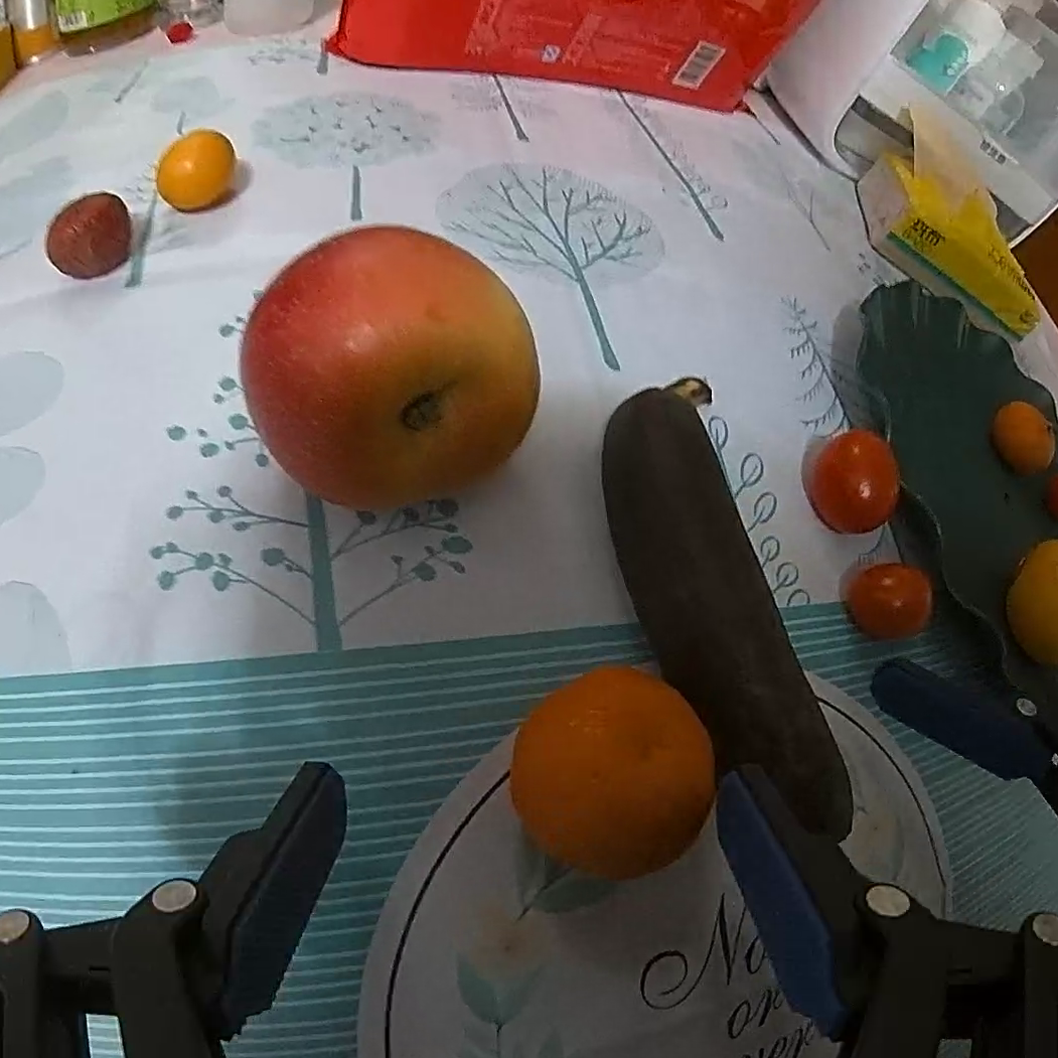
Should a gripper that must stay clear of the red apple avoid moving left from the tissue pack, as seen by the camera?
yes
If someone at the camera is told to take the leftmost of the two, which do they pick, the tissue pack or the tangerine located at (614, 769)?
the tangerine
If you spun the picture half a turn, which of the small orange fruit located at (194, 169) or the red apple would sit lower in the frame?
the small orange fruit
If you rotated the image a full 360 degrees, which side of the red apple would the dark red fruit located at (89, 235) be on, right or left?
left
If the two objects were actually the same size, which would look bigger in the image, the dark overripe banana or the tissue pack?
the dark overripe banana
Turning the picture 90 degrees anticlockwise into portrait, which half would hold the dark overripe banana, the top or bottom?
top
